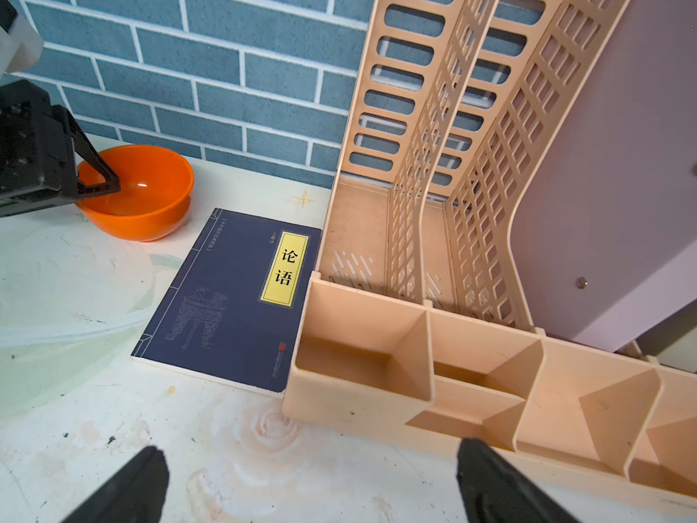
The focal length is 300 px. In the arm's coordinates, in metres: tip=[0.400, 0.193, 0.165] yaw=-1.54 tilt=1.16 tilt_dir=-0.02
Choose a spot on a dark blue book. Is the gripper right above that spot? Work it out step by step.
Dark blue book: at (223, 326)
Spot straight below the gripper: (280, 508)
Gap right in the image: about -0.060 m
Gap up in the image: about 0.127 m
Image right, in the arm's axes = (cos(yaw), sin(yaw)) = (cos(-1.54), sin(-1.54)) = (0.031, -1.000)
Image up, in the arm's axes = (-sin(yaw), cos(yaw)) = (1.000, 0.031)
Move = gap right * image right + gap up * image up = -0.060 * (0.031, -1.000) + 0.127 * (1.000, 0.031) = (0.125, 0.064) m
Goal = tip + move = (0.400, 0.193) + (0.125, 0.064) = (0.525, 0.257) m
Length of the move = sqrt(0.125^2 + 0.064^2) = 0.140 m
Lined up (within 0.02 m)? 0.140 >= 0.02, so no
